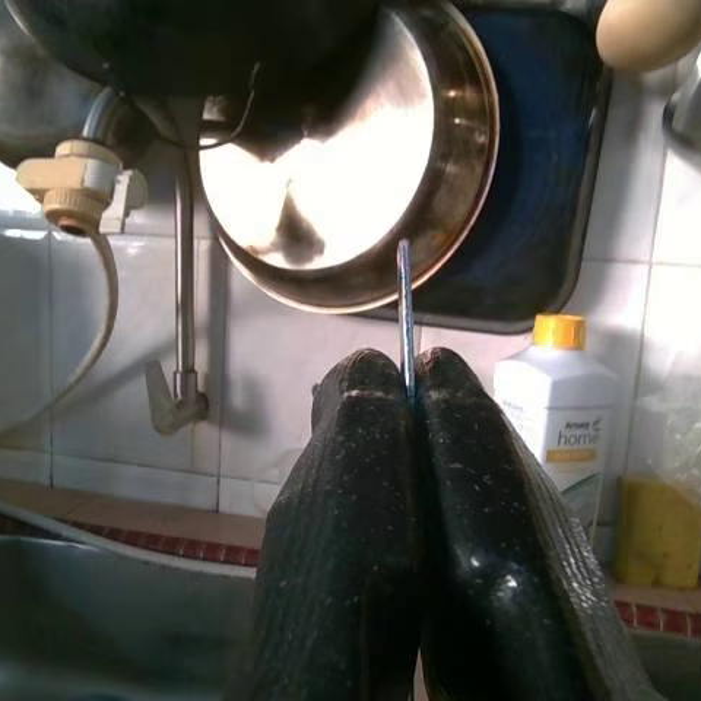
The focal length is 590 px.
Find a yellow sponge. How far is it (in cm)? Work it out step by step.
Position in the image: (660, 532)
Opposite edges: (657, 585), (664, 484)
Span in the image = √((664 − 657)² + (585 − 484)²) = 101 px
True span ≈ 8.7 cm
Distance from the camera = focal length × true span / span in the image = 590 × 8.7 / 101 = 50.8 cm
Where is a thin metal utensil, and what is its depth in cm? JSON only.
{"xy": [411, 378], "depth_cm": 9.1}
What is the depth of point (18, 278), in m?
0.61
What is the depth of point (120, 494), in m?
0.61
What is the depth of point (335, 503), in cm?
5.9
